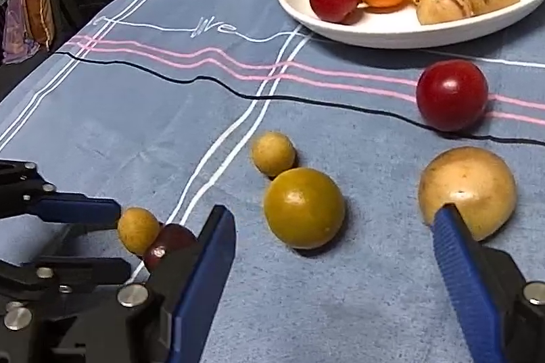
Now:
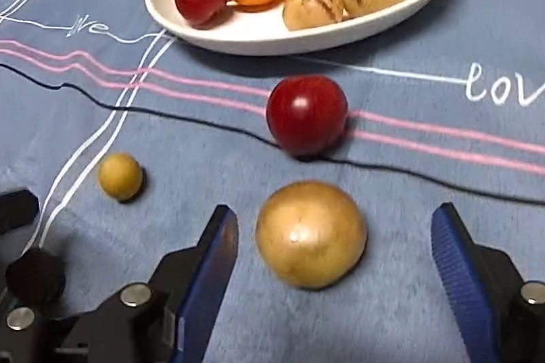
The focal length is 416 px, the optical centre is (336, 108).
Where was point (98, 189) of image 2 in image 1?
[248, 167]
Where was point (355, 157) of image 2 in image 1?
[496, 133]
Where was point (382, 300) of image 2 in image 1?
[530, 251]
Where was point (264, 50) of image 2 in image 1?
[401, 43]
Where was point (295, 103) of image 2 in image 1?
[445, 84]
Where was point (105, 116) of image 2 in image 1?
[246, 104]
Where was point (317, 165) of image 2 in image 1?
[462, 140]
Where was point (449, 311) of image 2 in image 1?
out of view
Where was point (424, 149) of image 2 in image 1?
out of view
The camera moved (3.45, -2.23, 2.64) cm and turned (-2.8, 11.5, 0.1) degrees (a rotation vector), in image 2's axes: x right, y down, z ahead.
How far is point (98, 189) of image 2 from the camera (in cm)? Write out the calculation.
In image 1: (248, 167)
Lens distortion: too large to triangulate
Depth by eye: about 21.3 cm
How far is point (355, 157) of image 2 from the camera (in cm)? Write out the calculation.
In image 1: (496, 133)
Lens distortion: too large to triangulate
Depth by eye: about 21.1 cm
